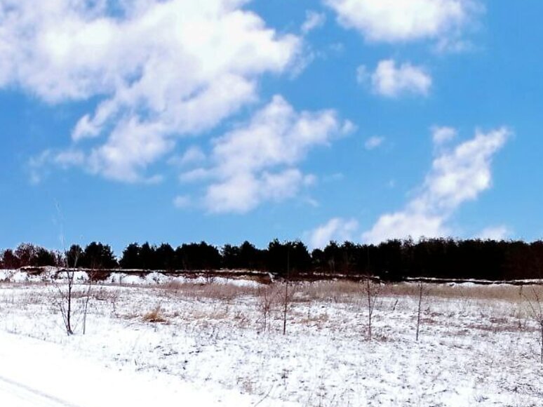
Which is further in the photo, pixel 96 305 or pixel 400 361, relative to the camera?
pixel 96 305

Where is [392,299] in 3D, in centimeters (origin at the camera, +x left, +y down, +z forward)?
(-690, 584, 3287)

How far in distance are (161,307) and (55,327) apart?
24.6 feet

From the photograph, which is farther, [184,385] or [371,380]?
[371,380]

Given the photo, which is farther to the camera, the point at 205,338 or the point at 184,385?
the point at 205,338

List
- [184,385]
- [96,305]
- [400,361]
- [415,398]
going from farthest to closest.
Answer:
[96,305]
[400,361]
[415,398]
[184,385]

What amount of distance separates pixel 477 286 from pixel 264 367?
41.4 meters

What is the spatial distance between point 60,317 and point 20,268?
4144cm

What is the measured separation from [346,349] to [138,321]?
6952 millimetres

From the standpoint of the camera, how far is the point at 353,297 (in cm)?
3139

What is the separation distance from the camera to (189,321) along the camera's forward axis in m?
17.9

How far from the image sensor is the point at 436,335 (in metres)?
18.5

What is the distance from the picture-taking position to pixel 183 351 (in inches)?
487

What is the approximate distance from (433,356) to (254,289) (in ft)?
68.7

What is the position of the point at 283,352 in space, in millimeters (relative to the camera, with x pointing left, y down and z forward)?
(-274, 3785, 13329)

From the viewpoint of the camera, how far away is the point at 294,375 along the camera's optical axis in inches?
436

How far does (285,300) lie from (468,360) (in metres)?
5.47

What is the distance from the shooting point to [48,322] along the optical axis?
1584 cm

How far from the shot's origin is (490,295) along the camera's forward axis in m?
36.9

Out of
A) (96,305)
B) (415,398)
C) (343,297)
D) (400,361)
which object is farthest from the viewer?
(343,297)

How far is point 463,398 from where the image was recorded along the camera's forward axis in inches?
429

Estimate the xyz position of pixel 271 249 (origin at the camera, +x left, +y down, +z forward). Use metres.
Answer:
(0.30, 6.02, 68.62)

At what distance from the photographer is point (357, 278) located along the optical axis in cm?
3940
